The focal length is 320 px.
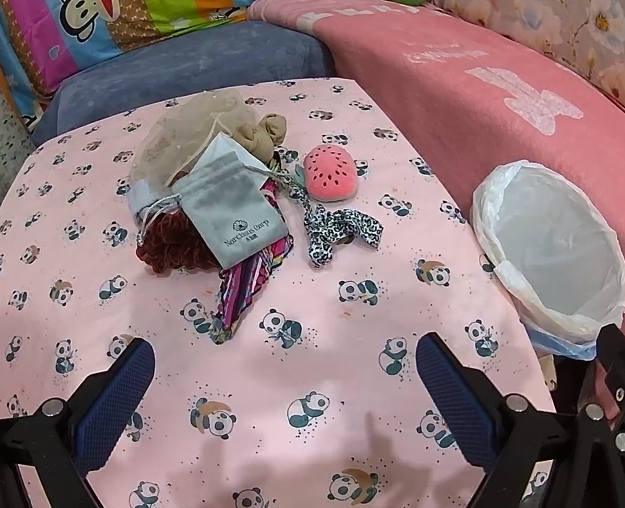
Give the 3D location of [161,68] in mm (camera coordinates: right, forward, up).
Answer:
(-358, 626, 453)

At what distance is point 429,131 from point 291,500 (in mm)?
612

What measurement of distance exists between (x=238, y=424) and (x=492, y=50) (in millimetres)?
964

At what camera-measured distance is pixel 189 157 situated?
0.28m

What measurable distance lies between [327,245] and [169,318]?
15.4 centimetres

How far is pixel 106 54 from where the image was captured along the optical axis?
27.19 inches

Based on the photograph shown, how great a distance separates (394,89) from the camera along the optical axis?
1.944 feet

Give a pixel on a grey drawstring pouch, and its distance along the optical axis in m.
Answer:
[231,217], 0.282 m

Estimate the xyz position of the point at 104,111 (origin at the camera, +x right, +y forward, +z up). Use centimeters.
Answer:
(-43.5, 52.7, 30.2)

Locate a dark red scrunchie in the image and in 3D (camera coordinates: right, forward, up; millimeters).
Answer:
(171, 248), at (-129, 276, 5)

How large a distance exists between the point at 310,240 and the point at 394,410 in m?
0.16

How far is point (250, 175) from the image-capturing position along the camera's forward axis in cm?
29.6

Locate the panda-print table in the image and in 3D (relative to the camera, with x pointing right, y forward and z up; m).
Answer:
(260, 426), at (-0.036, 0.211, -0.127)

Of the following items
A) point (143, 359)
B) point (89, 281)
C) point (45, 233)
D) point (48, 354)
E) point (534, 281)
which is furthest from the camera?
point (534, 281)

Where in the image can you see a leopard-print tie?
[333, 230]

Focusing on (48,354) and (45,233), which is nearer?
(48,354)

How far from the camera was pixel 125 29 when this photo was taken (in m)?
0.67

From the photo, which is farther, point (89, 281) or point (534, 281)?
point (534, 281)

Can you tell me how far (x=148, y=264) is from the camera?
0.901 ft

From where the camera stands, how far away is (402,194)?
353mm

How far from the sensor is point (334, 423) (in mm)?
214

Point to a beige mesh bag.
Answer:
(186,134)

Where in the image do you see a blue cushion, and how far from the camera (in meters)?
(186, 60), 0.658 meters
